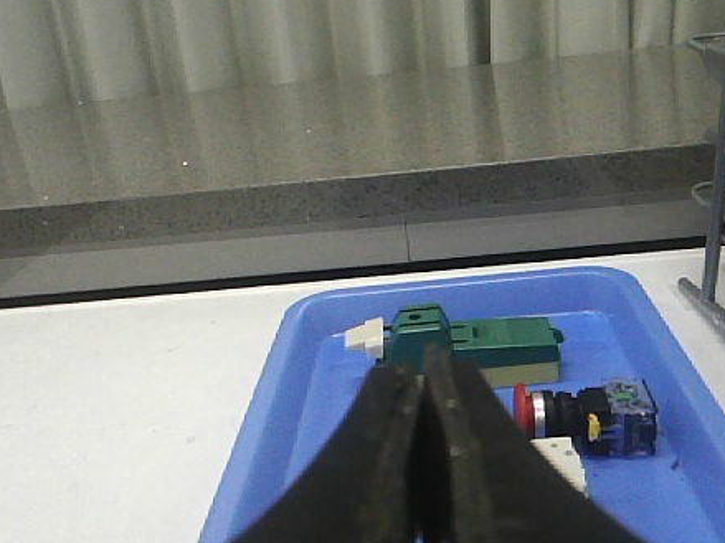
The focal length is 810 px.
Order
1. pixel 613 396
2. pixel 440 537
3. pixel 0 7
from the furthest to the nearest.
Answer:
pixel 0 7 > pixel 613 396 > pixel 440 537

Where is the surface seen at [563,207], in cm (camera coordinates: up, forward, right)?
(5.7, 70.8, 17.9)

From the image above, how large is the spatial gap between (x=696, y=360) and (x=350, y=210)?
322 mm

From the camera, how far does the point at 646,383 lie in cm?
45.5

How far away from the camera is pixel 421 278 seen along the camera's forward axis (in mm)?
711

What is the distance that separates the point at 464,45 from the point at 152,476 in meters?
0.88

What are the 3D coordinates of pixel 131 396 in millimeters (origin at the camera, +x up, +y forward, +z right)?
(-88, 595, -163)

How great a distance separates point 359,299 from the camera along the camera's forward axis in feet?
2.07

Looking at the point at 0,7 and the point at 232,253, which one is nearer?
the point at 232,253

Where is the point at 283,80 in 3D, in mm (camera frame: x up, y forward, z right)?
(294, 1240, -121)

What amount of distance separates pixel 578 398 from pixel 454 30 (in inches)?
33.71

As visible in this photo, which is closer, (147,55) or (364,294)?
(364,294)

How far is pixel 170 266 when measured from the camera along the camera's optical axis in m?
0.76

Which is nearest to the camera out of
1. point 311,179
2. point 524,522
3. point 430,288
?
point 524,522

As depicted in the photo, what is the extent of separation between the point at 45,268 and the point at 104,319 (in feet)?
0.29

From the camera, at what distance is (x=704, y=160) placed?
0.67 metres

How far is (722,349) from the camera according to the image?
54.2 centimetres

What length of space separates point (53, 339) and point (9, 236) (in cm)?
11.9

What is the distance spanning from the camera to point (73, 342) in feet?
2.28

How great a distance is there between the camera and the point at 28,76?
4.314ft

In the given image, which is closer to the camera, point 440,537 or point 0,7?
point 440,537

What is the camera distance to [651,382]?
49.2 centimetres

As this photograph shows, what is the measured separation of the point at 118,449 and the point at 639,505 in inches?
12.56
